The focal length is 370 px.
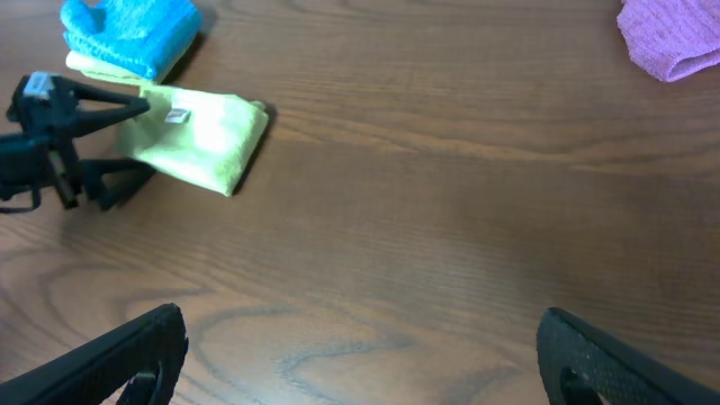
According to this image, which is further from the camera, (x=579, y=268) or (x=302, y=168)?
(x=302, y=168)

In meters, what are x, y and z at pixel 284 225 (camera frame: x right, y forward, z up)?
(-0.073, 0.370, -0.025)

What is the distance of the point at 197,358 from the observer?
32.6cm

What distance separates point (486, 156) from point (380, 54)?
0.639ft

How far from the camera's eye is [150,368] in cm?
8.2

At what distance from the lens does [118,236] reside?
409mm

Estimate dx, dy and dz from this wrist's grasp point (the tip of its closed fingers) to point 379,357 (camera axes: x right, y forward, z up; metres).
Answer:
(0.019, 0.199, -0.092)

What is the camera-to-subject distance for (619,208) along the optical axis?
0.31 meters

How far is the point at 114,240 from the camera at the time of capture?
408mm

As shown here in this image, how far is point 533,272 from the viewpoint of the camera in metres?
0.30

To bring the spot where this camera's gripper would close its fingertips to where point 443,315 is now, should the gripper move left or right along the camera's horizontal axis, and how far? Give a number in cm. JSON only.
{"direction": "right", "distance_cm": 7.2}

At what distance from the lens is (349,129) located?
0.41m

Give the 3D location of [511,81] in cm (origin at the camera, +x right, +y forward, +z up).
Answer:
(16.7, 39.1, 12.8)

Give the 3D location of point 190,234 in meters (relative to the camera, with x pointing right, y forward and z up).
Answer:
(-0.177, 0.389, -0.036)

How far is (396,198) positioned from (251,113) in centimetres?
19.0

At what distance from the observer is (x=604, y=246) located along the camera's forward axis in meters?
0.30

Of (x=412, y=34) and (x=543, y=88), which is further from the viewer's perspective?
(x=412, y=34)

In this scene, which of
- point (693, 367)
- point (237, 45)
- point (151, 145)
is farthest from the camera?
point (237, 45)

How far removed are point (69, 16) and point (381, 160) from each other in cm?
46.7

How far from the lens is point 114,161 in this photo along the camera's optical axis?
419 millimetres

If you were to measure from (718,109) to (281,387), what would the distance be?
45.7 centimetres

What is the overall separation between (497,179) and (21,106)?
1.476ft

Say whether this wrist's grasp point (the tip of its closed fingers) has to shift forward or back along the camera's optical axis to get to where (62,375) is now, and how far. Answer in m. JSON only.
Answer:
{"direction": "back", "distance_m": 0.035}

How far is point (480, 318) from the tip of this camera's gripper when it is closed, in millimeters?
229

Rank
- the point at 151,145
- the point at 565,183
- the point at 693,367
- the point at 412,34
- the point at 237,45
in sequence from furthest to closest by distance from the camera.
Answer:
the point at 237,45 > the point at 412,34 > the point at 151,145 > the point at 565,183 > the point at 693,367

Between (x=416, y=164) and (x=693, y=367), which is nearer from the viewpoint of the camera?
(x=693, y=367)

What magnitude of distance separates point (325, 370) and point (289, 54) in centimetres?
39.2
